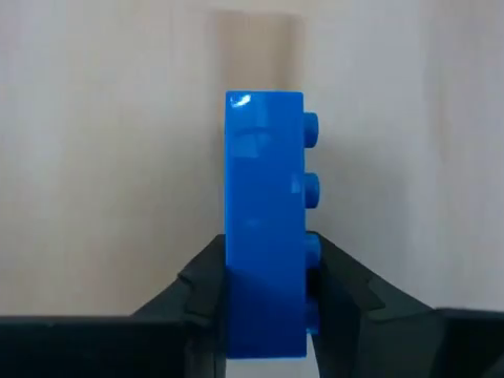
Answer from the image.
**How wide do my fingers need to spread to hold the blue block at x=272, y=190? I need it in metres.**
0.019 m

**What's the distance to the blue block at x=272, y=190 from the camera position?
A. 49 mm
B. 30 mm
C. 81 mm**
C

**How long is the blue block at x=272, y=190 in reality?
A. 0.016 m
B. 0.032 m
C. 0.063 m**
C

